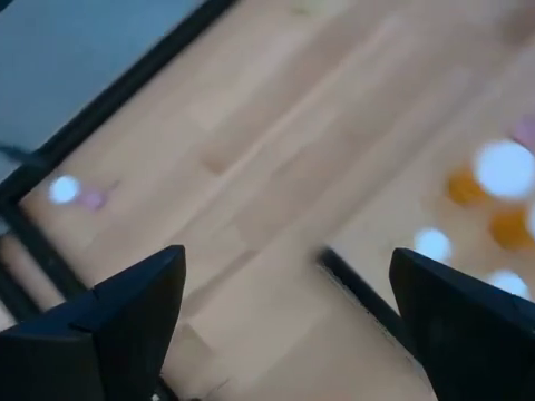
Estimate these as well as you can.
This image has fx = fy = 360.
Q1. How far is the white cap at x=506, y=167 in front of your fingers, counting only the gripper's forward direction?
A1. Around 18.0 centimeters forward.

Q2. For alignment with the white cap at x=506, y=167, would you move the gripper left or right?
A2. The answer is right.

